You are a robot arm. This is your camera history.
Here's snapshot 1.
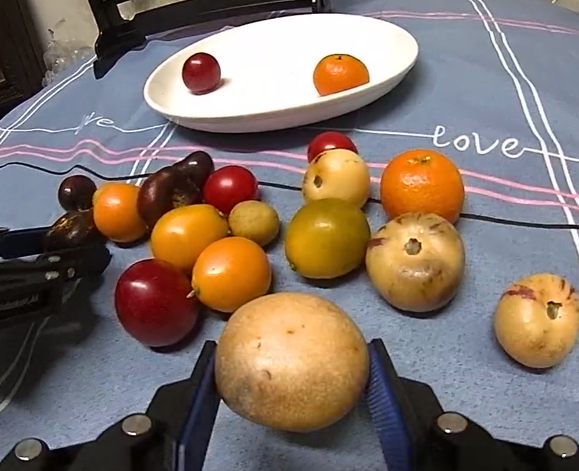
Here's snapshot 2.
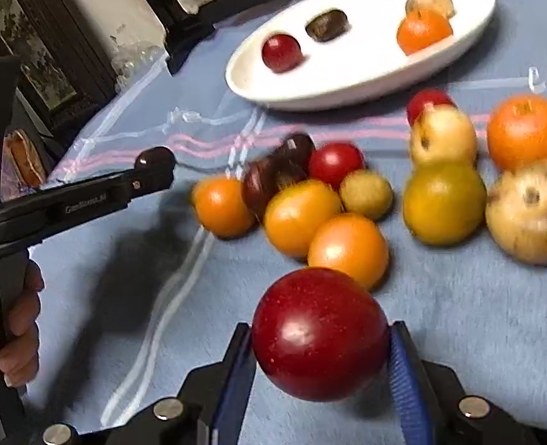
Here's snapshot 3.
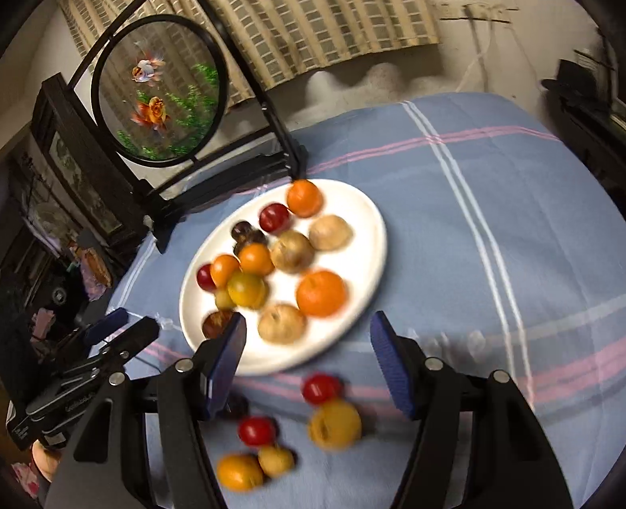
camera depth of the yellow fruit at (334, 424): 131 mm
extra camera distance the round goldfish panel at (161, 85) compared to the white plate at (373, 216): 36 mm
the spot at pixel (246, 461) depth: 136 mm
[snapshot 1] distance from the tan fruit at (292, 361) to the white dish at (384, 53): 330 mm
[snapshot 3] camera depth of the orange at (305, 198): 292 mm
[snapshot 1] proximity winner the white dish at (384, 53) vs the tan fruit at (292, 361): the tan fruit
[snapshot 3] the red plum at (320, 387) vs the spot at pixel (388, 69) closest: the red plum at (320, 387)
